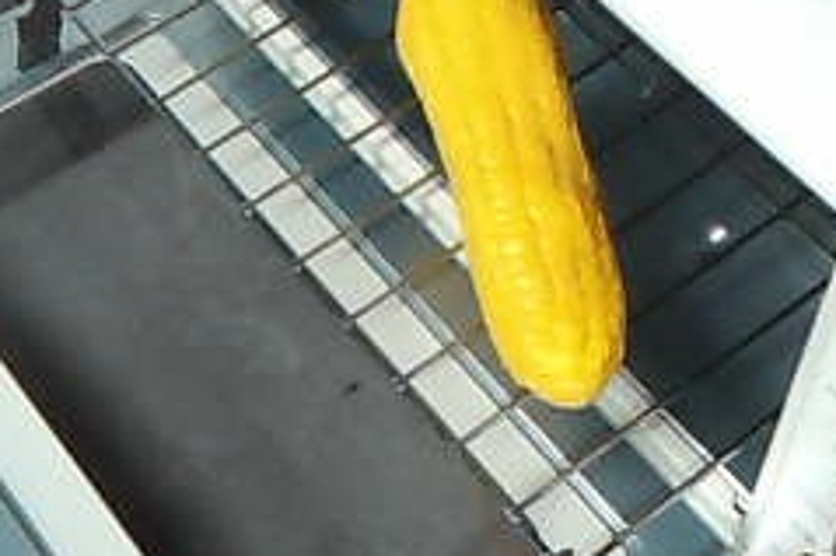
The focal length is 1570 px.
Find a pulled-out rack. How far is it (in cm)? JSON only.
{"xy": [327, 204], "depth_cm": 51.1}
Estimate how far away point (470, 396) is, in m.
0.48
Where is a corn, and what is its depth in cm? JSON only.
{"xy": [515, 180], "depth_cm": 38.7}
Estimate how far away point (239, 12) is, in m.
0.51
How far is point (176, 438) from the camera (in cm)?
47.9
